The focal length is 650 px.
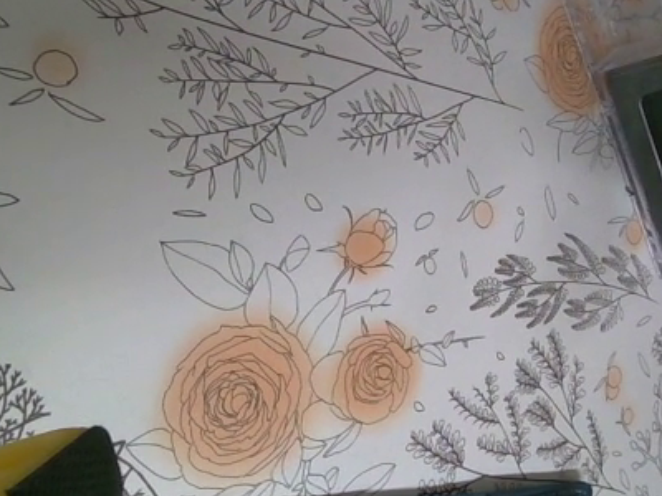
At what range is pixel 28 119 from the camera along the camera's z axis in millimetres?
139

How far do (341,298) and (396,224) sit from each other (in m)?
0.029

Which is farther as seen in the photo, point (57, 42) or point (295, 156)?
point (295, 156)

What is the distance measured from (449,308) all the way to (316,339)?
0.049m

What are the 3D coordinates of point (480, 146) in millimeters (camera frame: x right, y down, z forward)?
(50, -34, 210)

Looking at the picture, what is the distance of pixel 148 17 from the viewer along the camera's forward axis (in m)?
0.152

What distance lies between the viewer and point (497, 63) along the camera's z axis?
213 millimetres

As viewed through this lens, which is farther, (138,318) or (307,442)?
(307,442)

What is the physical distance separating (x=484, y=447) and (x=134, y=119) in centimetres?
15.0

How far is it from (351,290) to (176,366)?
0.172 feet

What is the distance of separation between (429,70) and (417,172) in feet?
0.107

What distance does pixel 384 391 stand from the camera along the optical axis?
0.192 meters

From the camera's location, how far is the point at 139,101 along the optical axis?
151 mm

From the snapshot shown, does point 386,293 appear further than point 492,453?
No

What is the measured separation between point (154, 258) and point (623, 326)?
193 millimetres

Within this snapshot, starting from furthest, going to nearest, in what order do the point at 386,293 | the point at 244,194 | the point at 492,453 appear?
the point at 492,453, the point at 386,293, the point at 244,194

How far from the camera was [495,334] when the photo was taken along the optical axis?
0.216m

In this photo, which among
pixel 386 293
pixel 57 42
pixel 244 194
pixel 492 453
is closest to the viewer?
pixel 57 42

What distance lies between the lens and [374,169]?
0.615 ft

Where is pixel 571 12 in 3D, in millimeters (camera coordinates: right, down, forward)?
(91, -90, 234)

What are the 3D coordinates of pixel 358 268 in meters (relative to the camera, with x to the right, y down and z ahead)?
(0.008, 0.006, 0.185)

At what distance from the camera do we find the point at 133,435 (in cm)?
15.3

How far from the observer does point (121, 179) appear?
0.491ft
